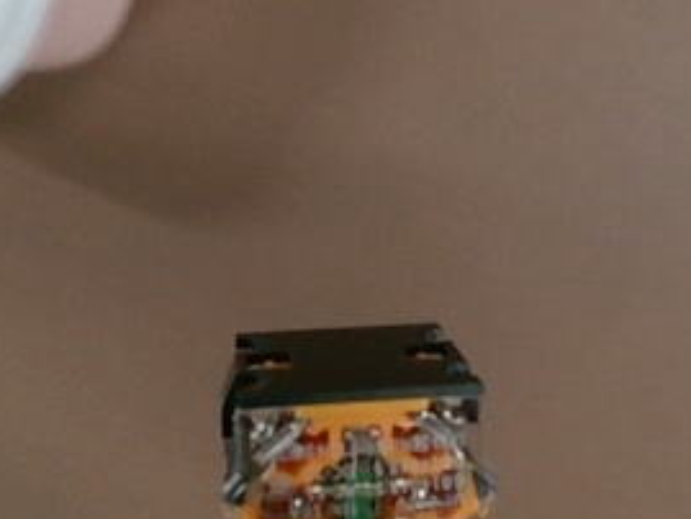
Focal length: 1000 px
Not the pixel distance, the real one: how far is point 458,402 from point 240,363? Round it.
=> roughly 0.03 meters
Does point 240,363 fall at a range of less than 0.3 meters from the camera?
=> yep
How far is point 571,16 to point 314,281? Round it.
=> roughly 0.19 meters
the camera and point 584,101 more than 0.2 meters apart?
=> yep
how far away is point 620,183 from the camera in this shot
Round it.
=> roughly 0.48 meters
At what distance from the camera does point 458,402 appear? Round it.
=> roughly 0.14 meters
